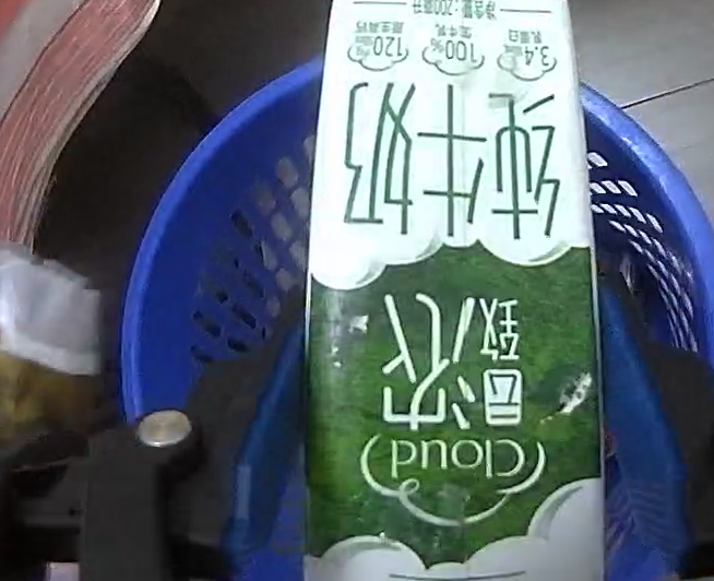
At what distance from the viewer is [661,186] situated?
0.676ft

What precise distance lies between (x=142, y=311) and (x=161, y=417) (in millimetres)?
228

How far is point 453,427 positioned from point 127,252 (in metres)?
0.608

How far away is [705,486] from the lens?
70 mm

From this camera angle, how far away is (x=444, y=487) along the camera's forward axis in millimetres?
104

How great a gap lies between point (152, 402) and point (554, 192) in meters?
0.242

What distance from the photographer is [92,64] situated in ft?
1.280

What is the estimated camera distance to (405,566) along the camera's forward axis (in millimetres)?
103

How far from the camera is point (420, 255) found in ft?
0.363

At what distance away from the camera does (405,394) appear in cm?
10.6

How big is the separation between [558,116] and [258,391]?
0.235 feet

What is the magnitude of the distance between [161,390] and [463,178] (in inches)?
9.30

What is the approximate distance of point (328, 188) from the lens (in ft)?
0.378

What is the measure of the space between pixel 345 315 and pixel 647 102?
1.403 ft

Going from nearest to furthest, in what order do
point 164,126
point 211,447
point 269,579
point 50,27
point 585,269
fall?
point 211,447, point 585,269, point 269,579, point 50,27, point 164,126

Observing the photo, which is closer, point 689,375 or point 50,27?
point 689,375

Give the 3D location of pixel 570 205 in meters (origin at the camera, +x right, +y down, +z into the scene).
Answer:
(0.037, -0.014, 0.112)

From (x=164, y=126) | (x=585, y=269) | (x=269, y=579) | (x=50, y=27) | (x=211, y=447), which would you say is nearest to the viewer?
(x=211, y=447)

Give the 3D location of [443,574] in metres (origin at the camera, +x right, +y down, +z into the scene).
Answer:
(0.012, 0.047, 0.102)

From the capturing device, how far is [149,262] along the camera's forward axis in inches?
11.91

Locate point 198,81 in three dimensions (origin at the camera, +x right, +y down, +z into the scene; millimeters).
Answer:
(-163, -202, 638)

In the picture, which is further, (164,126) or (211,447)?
(164,126)
